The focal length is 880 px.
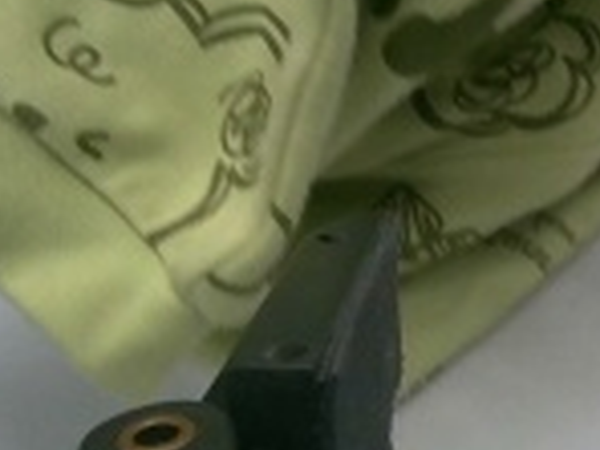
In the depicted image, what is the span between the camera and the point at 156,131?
180mm

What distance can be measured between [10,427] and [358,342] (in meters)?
0.168

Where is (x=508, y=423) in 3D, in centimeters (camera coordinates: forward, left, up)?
(18.9, -4.6, -4.4)

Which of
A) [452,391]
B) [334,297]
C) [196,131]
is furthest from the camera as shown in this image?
[452,391]

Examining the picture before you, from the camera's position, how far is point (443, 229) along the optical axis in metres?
0.199

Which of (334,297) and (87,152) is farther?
(87,152)

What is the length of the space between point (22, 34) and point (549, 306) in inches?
5.00

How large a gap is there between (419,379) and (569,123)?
2.65 inches

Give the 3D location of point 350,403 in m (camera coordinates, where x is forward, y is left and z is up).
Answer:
(0.079, -0.005, -0.016)

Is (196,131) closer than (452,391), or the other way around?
(196,131)

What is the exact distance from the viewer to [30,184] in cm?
18.4

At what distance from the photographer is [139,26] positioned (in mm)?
180

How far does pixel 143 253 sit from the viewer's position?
17.7 cm

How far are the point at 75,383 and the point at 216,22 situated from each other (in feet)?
0.343

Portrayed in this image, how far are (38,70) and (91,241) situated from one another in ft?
0.111

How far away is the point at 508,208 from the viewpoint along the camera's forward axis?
19.6 cm

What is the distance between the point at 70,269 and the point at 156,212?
1.9 centimetres

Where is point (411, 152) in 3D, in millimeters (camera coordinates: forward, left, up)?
(193, -25, 16)

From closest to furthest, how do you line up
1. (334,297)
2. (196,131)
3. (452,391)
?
(334,297)
(196,131)
(452,391)

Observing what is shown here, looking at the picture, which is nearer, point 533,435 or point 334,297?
point 334,297

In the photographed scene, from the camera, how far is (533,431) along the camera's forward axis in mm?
186

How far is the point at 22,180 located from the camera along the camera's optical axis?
0.184m

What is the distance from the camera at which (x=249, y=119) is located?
17.3 cm
